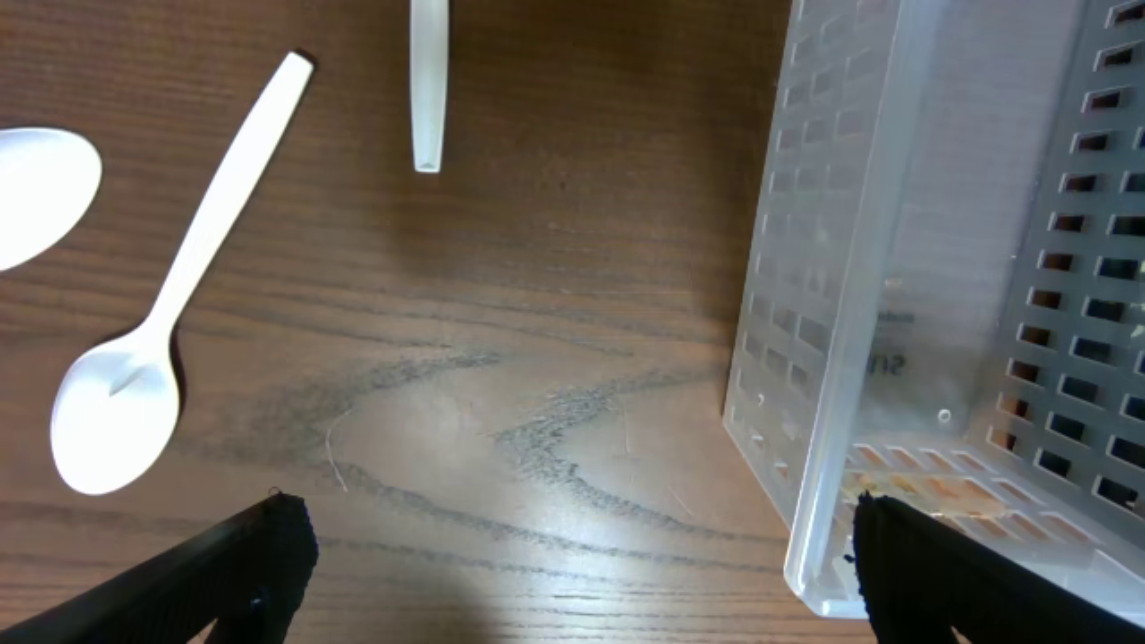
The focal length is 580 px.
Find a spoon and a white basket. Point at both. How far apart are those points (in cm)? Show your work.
Spoon: at (49, 160), depth ≈ 17.8 cm
White basket: at (936, 387), depth ≈ 22.5 cm
Difference across the image ≈ 31.2 cm
Depth difference = 22.5 - 17.8 = 4.7 cm
Straight-line distance = sqrt(difference across the image^2 + depth difference^2) = sqrt(31.2^2 + 4.7^2) = 31.6 cm
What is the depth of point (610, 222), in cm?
20.1
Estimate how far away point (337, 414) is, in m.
0.205
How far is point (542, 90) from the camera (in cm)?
19.0
